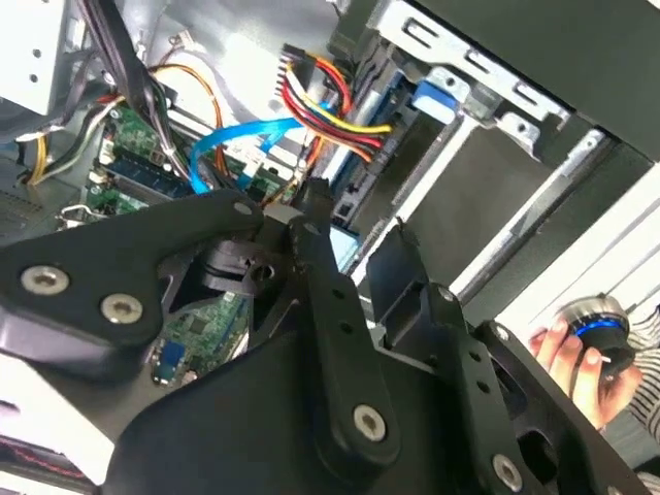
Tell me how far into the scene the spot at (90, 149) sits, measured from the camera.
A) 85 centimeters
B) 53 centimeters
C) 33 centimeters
C
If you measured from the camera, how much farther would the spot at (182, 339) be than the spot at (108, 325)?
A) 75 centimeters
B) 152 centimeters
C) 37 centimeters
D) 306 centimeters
C
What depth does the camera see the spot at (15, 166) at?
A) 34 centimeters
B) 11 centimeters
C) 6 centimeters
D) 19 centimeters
A
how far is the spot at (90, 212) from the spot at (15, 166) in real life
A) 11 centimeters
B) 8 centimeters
B
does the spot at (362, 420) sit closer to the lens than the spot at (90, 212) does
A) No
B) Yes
B
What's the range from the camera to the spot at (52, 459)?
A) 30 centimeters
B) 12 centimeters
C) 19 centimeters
A
